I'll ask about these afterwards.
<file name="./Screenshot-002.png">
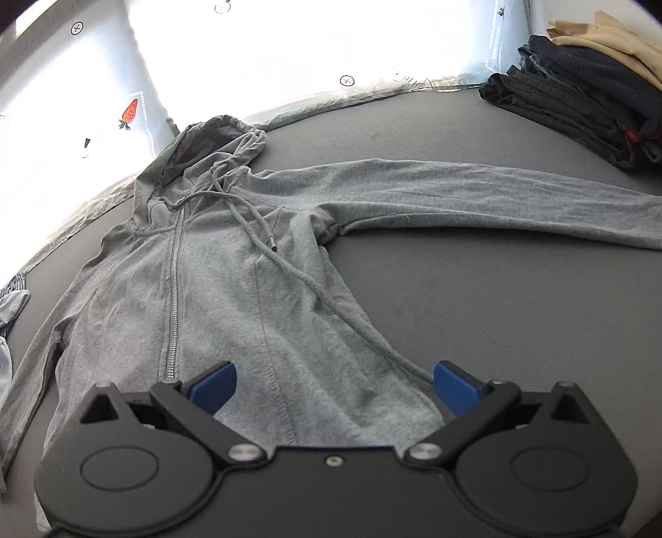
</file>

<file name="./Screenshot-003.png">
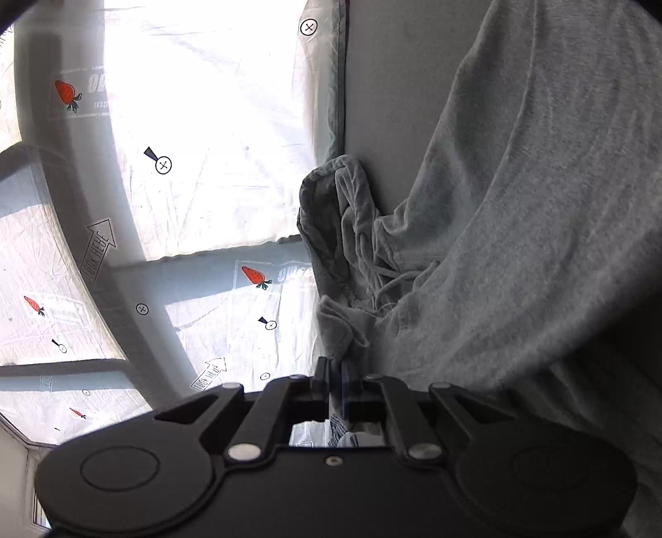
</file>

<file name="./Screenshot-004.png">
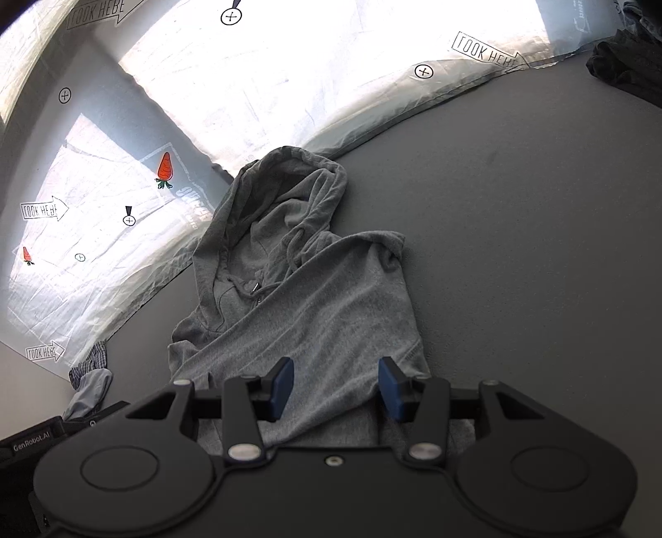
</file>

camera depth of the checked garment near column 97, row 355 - 60 cm
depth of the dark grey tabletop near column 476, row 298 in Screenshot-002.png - 21 cm
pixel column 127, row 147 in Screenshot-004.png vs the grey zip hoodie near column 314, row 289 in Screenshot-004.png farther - pixel column 127, row 147 in Screenshot-004.png
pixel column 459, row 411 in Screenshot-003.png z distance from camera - 7 cm
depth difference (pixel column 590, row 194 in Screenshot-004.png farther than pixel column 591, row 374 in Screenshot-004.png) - 6 cm
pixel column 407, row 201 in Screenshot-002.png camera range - 29 cm
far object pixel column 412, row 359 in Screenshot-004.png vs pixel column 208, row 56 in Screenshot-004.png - pixel column 208, row 56 in Screenshot-004.png
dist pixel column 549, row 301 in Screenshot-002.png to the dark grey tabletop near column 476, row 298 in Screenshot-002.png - 6 cm
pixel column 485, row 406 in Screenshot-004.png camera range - 7 cm
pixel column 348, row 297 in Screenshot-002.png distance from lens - 22 cm
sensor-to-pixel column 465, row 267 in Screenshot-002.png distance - 23 cm
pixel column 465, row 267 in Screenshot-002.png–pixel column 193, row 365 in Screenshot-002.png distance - 22 cm
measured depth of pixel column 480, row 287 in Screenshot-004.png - 21 cm
